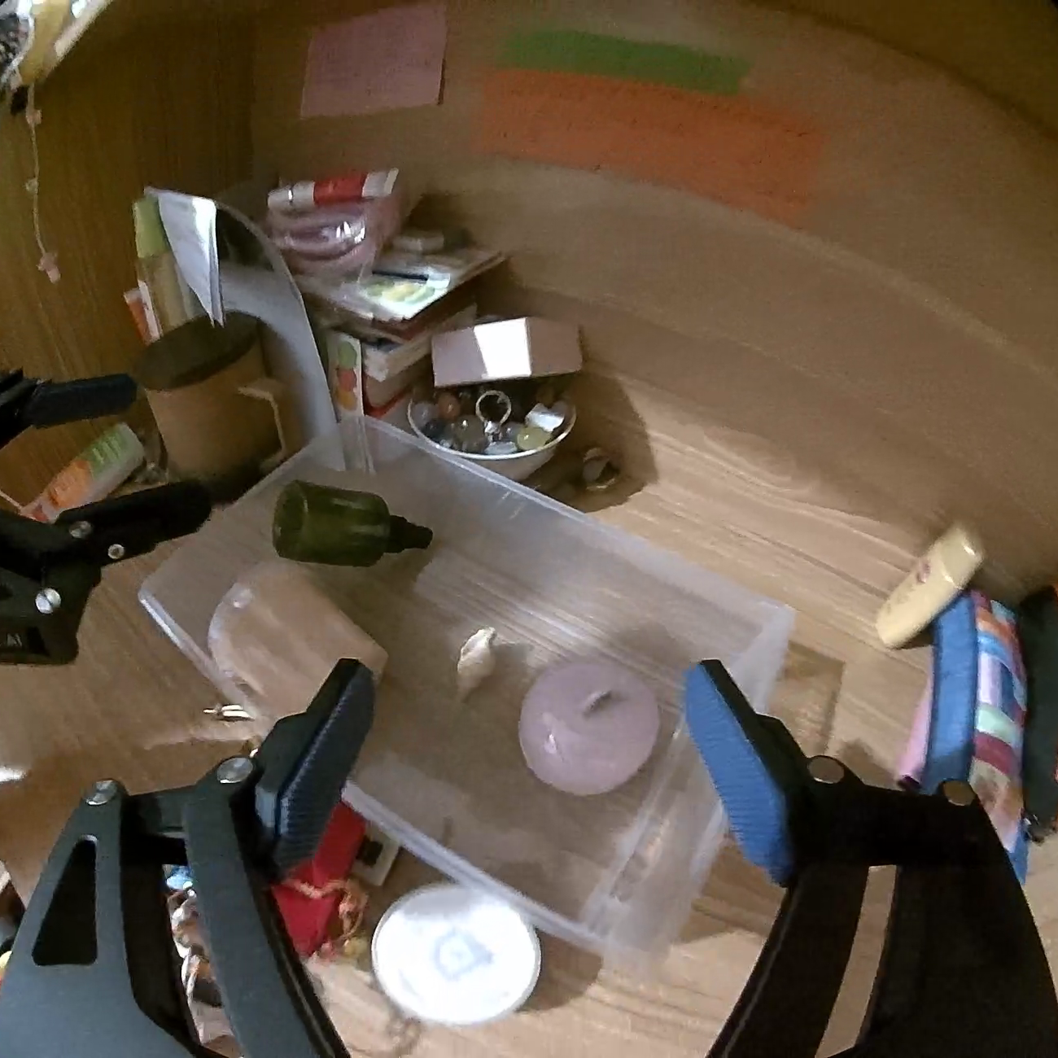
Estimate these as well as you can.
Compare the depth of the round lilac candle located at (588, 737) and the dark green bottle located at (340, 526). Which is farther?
dark green bottle
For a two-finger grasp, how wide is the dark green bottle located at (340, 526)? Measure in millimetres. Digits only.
40
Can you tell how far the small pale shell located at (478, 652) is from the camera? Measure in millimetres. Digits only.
247
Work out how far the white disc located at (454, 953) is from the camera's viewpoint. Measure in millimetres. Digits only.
141
